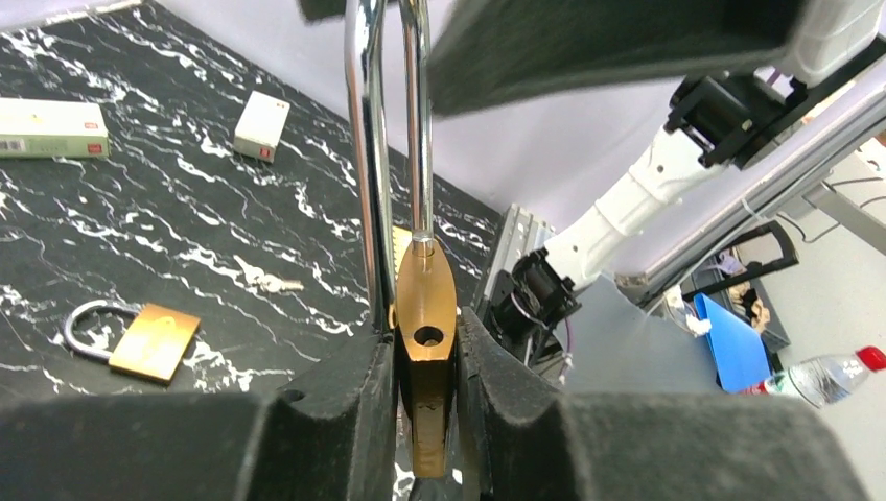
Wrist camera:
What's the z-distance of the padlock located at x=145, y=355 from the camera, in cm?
39.3 cm
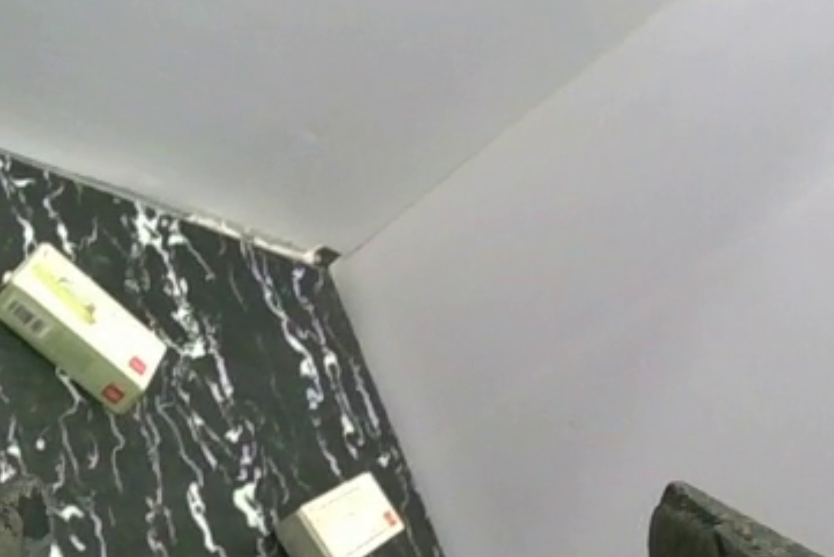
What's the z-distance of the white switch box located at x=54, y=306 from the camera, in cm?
64.9 cm
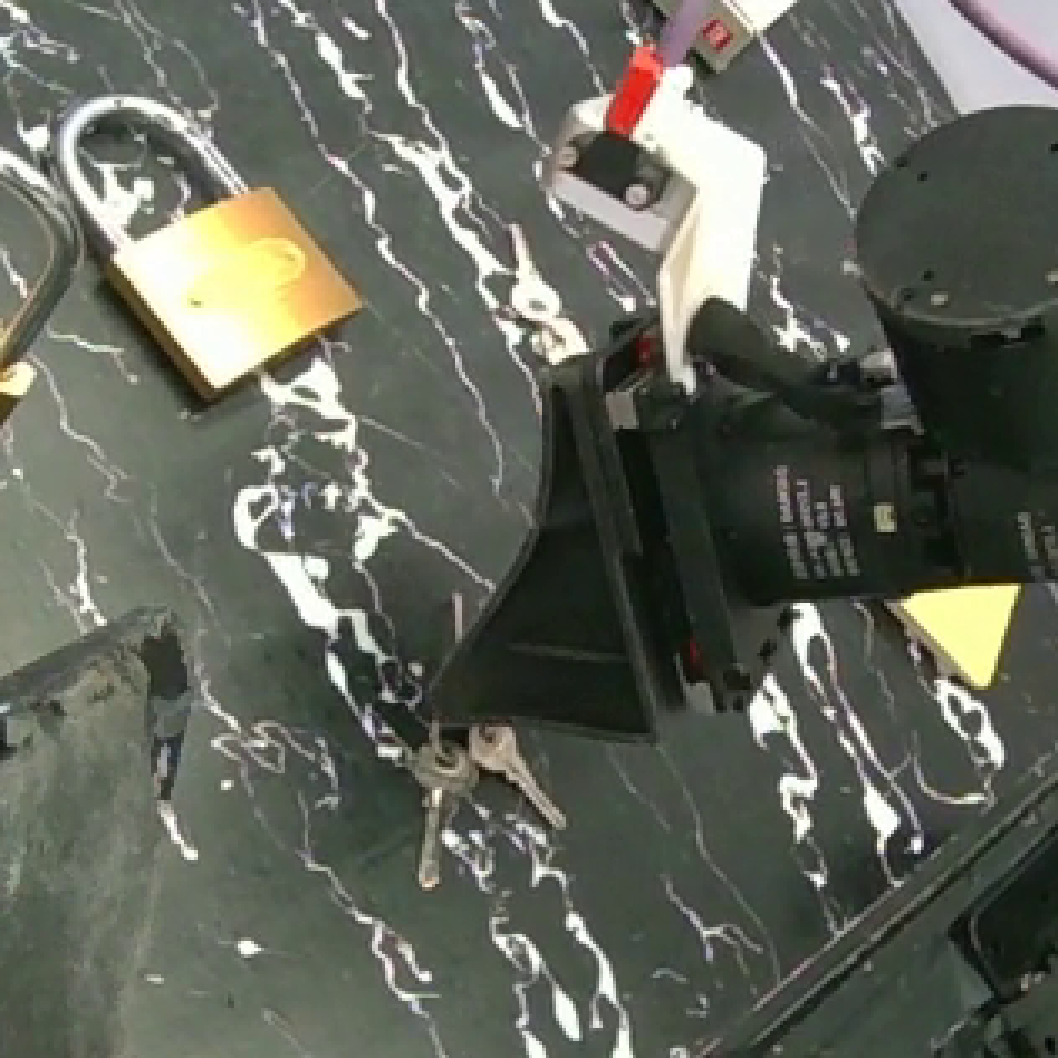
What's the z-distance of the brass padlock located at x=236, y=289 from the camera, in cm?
44.2 cm
